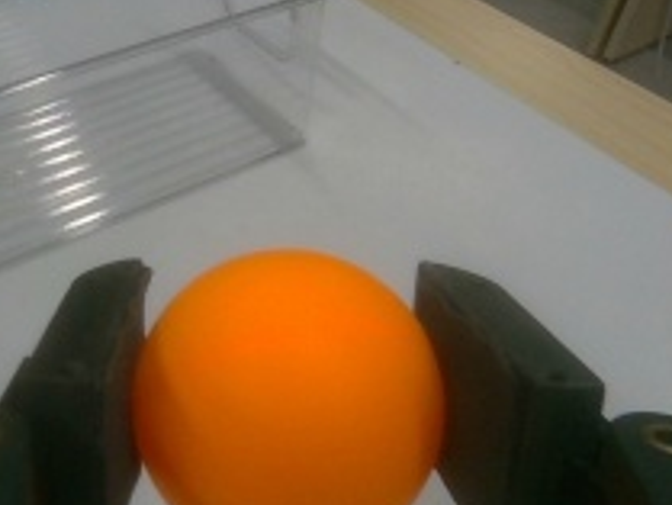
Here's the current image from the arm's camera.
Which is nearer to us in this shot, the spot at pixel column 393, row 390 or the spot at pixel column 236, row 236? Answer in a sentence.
The spot at pixel column 393, row 390 is in front.
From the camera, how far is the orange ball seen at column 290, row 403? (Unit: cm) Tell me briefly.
Close to 6.8 cm.
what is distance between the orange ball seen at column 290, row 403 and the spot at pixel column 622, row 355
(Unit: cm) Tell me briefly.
Around 21.8 cm, point to point.
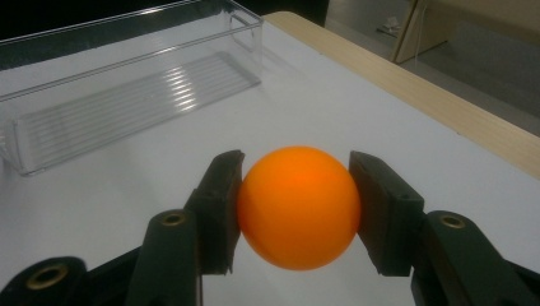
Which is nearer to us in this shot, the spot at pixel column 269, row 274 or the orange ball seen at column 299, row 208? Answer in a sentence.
The orange ball seen at column 299, row 208 is in front.
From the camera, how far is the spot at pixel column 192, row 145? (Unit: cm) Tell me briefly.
Close to 26.4 cm.
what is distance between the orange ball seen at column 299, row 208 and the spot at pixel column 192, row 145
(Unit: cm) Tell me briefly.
Around 21.1 cm, point to point.
